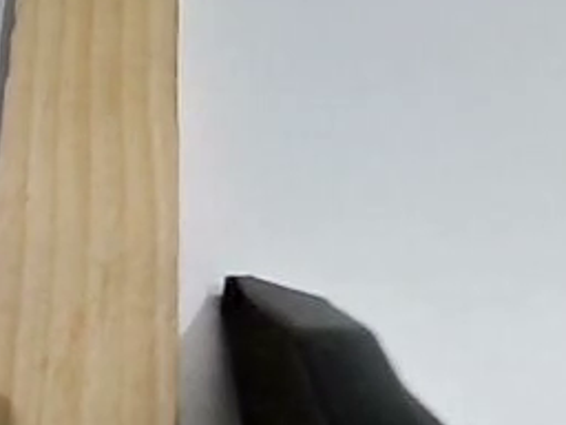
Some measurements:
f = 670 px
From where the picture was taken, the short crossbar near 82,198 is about 3.6 in away.
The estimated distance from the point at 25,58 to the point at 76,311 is 1.7 in.
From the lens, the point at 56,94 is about 3.9 in away.
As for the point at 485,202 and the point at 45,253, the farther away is the point at 485,202.
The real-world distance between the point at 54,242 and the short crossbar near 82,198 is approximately 0.3 in.
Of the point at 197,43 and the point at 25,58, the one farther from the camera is the point at 197,43.
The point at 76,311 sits 3.3 in from the camera.
